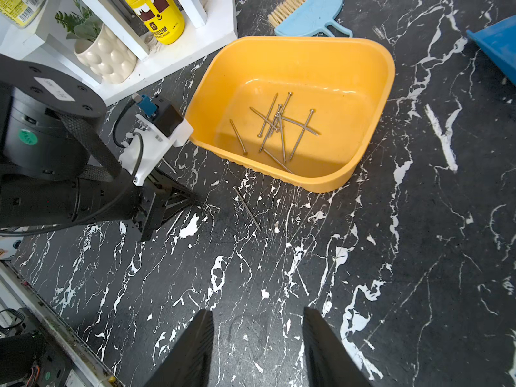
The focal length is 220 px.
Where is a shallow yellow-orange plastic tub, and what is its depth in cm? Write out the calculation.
Location: (337, 73)
Edges: (261, 172), (312, 37)
Size in pixels = √((312 - 261)² + (172 - 37)²) = 144 px
Physical size ≈ 16.9 cm
Distance from the camera = focal length × physical size / size in pixels = 220 × 16.9 / 144 = 25.8 cm
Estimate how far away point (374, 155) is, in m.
0.260
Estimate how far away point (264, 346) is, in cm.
24.7
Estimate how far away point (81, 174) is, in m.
0.208
